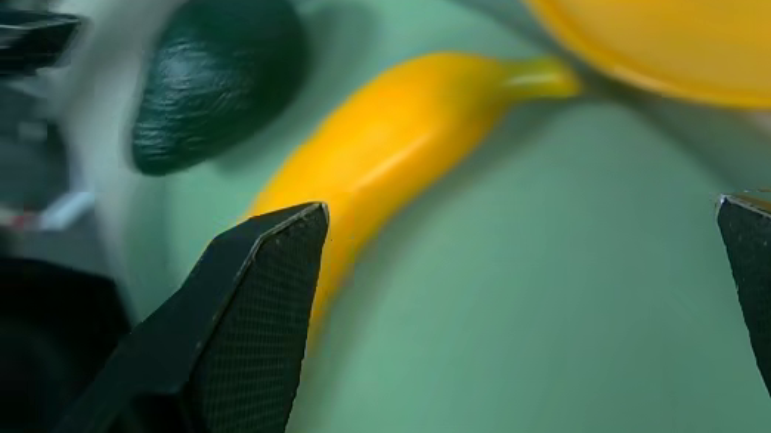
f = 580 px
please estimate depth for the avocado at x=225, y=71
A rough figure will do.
~9in.

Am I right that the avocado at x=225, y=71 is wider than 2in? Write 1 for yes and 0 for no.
1

